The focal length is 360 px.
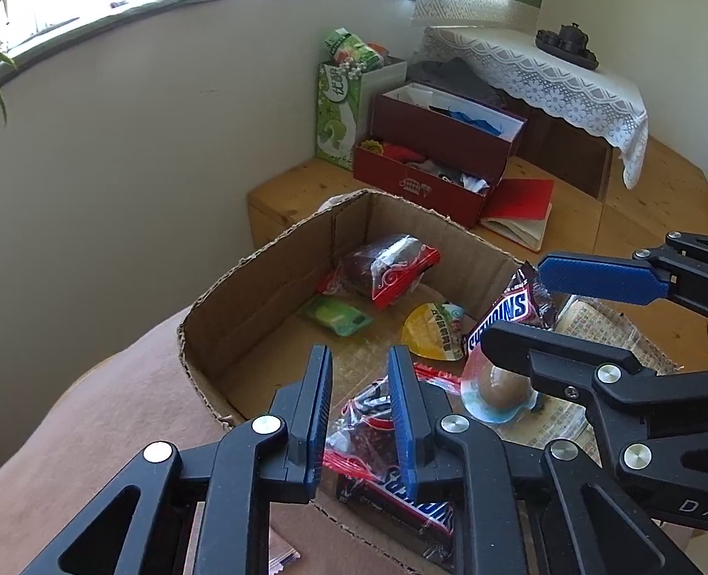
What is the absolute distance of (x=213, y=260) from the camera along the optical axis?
763 millimetres

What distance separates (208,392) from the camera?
0.509 ft

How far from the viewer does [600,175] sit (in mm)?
1033

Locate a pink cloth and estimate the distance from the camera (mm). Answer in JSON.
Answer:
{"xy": [104, 431], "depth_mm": 176}

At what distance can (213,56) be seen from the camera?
0.48 metres

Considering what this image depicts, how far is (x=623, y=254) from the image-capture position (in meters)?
0.71

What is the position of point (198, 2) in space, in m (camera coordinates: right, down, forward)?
(-0.249, -0.441, 0.391)

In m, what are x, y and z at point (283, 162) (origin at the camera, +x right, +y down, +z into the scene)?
(-0.164, -0.285, 0.778)

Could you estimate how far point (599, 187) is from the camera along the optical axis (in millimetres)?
966

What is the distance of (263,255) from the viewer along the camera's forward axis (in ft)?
0.65

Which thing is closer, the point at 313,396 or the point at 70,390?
the point at 313,396

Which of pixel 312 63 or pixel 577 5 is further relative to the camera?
pixel 577 5

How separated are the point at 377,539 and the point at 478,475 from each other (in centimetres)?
9.1

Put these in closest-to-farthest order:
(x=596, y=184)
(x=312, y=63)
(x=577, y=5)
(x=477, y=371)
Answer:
(x=477, y=371) < (x=312, y=63) < (x=596, y=184) < (x=577, y=5)

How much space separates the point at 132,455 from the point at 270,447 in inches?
6.41

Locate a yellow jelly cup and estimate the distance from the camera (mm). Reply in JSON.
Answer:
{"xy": [434, 331], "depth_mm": 217}

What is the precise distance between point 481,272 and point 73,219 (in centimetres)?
57.4

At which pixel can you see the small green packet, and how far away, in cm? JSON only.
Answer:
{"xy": [338, 317], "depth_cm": 23.8}

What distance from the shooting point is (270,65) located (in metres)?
0.58

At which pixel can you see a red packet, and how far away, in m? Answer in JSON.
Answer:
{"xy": [396, 270], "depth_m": 0.209}

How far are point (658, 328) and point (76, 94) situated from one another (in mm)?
1133
